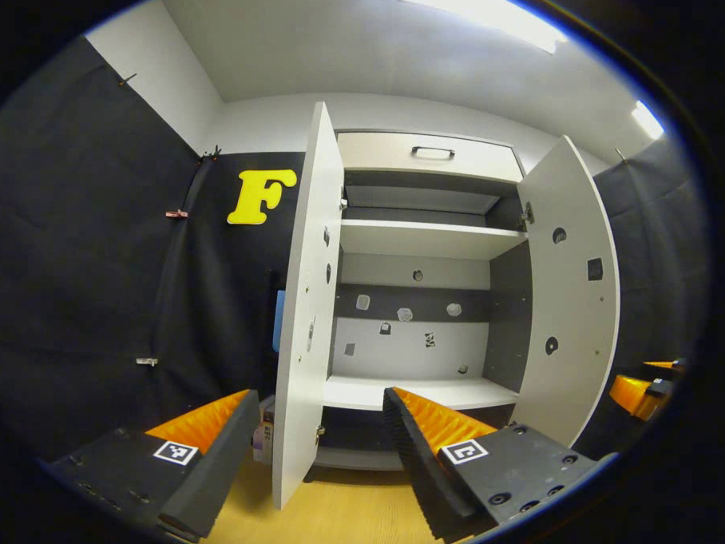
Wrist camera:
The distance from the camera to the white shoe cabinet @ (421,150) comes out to 55.8 cm.
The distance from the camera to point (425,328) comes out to 77.5 cm.
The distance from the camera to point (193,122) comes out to 120.4 cm.
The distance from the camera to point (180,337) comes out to 74.9 cm.
